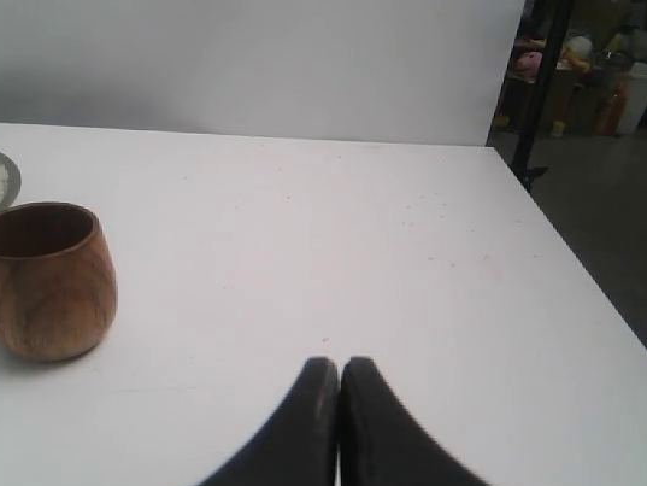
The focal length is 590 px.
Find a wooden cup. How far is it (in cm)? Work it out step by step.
Pixel: (46, 286)
Opposite edges: (25, 205), (64, 359)
Apparent size = √((64 - 25)² + (359 - 205)²) = 159 px
Physical size ≈ 9.4 cm
Depth = focal length · physical size / apparent size = 590 · 9.4 / 159 = 34.9 cm
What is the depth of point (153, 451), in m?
0.315
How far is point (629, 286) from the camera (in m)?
2.073
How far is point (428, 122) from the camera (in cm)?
70.8
